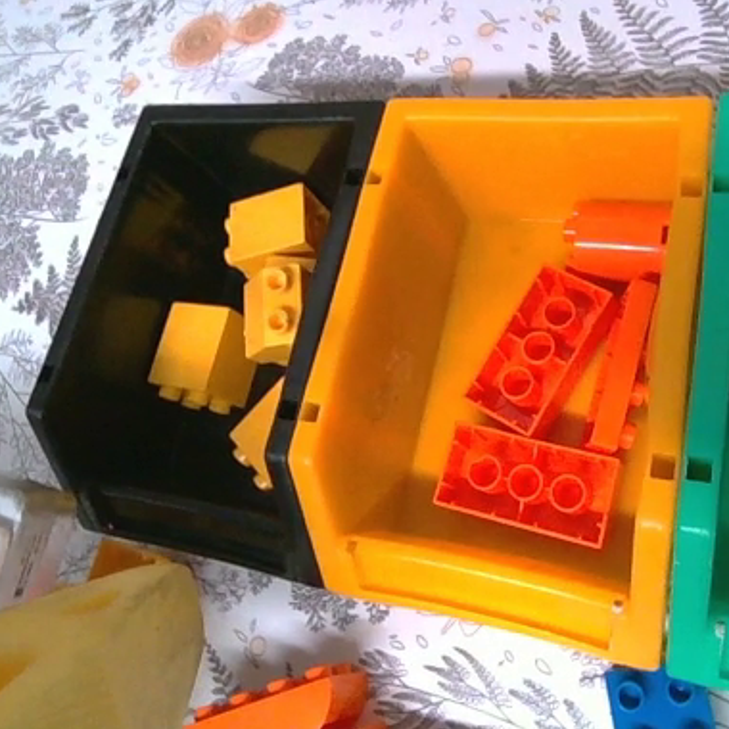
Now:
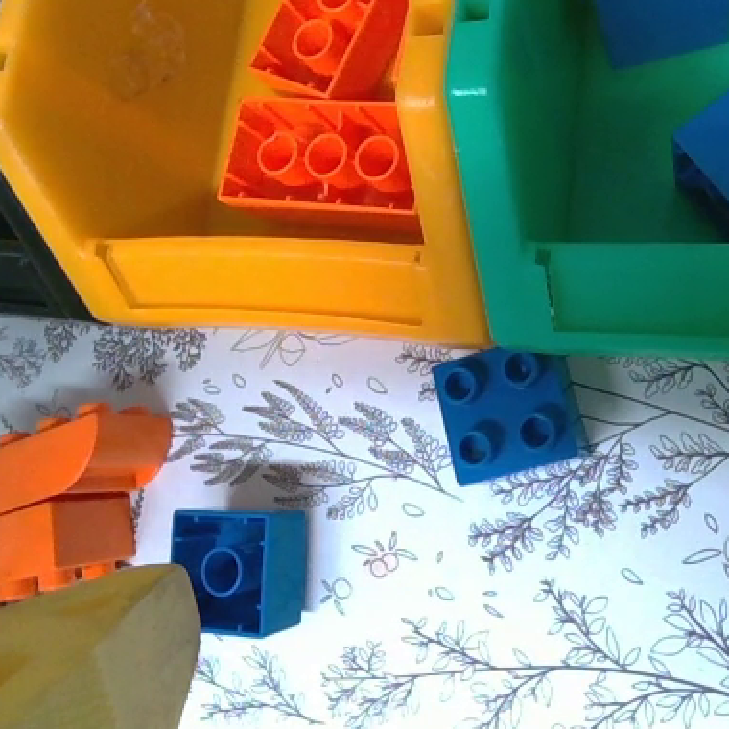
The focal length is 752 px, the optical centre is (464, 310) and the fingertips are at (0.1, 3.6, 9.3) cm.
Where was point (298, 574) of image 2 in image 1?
out of view
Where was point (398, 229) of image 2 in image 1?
[584, 557]
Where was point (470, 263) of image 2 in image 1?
[662, 622]
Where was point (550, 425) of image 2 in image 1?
out of view
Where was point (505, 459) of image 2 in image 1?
out of view
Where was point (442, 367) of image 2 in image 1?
[613, 675]
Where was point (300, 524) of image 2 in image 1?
out of view
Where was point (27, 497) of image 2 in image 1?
out of view
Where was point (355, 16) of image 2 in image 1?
[553, 369]
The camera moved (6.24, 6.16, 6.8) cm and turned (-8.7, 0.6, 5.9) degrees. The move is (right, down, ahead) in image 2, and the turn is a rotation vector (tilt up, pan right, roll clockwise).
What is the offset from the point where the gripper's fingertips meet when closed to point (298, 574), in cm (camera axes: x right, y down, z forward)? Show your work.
Same point in image 1: out of view, so can't triangulate
Depth by eye ≈ 20.9 cm
Right of the camera = (x − centre x) × depth ÷ focal length = (298 − 464) × 20.9 ÷ 752 = -4.6 cm
Down from the camera = (y − centre y) × depth ÷ focal length = (574 − 310) × 20.9 ÷ 752 = 7.3 cm
Offset = (right, down, depth) − fingertips = (-4.6, 7.3, 20.9) − (0.1, 3.6, 9.3) = (-4.7, 3.7, 11.6) cm
Is that point where the fingertips would close? no
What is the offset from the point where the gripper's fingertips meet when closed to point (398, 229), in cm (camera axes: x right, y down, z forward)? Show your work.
Same point in image 1: (584, 557)
Lens distortion: small
Without the rotation = (584, 557) rotated by (8.7, -0.6, -5.9) degrees = (590, 423)
Parallax in y = 423 − 229 = 194 px
Pixels from centre = 423 − 310 = 113 px
Depth = (focal length × move down − pixels from centre × move ahead) ÷ parallax = (752 × 6.16 − 113 × 6.8) ÷ 194 = (4632.32 − 768.4) ÷ 194 = 3863.92 ÷ 194 = 19.9 cm
Right of the camera = (x − centre x) × depth ÷ focal length = (398 − 464) × 19.9 ÷ 752 = -1.7 cm
Down from the camera = (y − centre y) × depth ÷ focal length = (229 − 310) × 19.9 ÷ 752 = -2.1 cm
Offset = (right, down, depth) − fingertips = (-1.7, -2.1, 19.9) − (0.1, 3.6, 9.3) = (-1.8, -5.7, 10.6) cm
Is that point where the fingertips would close? no
